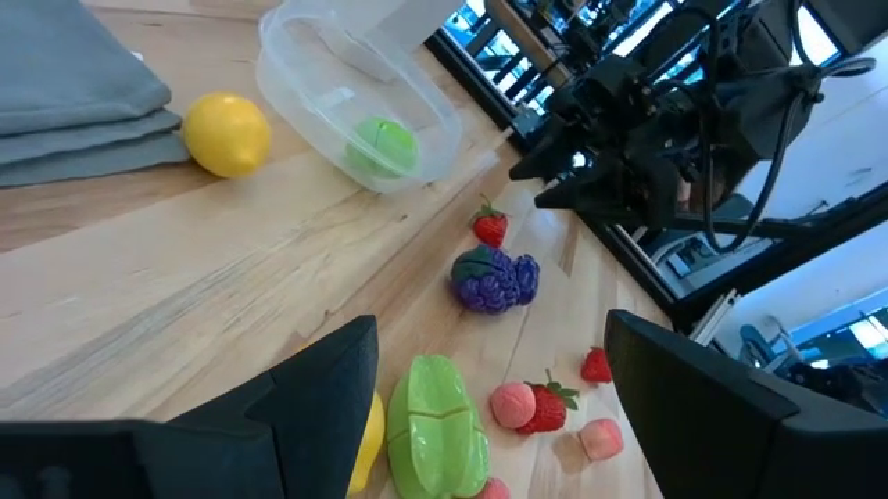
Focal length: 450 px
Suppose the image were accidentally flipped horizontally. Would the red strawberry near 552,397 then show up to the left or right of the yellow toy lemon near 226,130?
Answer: left
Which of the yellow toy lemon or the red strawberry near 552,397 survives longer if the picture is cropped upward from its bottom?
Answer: the yellow toy lemon
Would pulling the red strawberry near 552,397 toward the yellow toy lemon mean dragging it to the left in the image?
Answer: yes
